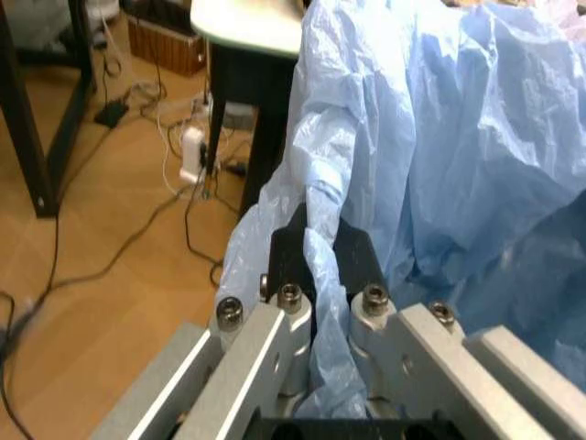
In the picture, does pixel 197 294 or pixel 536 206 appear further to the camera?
pixel 197 294

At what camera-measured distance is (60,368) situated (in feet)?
2.523

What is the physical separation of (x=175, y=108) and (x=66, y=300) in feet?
3.148

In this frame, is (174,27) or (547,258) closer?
(547,258)

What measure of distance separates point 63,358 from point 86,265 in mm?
244

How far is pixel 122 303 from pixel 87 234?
266 mm

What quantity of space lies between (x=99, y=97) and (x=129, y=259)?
86.1 centimetres

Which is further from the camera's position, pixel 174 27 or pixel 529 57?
pixel 174 27

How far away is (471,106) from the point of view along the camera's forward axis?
142 mm

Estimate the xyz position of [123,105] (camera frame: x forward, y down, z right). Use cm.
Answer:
(147.5, -43.9, -85.0)

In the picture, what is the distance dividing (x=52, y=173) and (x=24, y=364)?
52.9 cm

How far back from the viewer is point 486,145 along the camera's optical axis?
0.469 feet

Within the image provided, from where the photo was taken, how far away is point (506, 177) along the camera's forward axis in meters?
0.147

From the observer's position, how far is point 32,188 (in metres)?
0.932

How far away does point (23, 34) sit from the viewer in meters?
1.467

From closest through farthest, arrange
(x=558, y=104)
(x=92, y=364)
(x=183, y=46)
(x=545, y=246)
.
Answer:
(x=558, y=104) → (x=545, y=246) → (x=92, y=364) → (x=183, y=46)

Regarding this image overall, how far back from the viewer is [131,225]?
1.083 m

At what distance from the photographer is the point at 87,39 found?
55.08 inches

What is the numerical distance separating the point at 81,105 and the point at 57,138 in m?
0.246

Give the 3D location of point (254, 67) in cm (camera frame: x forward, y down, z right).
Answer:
(25.3, -9.9, -3.3)

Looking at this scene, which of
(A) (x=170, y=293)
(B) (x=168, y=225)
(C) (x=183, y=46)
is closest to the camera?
(A) (x=170, y=293)

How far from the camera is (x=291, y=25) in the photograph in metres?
0.266

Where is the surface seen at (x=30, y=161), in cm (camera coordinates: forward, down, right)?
(89.5, -13.9, -80.1)
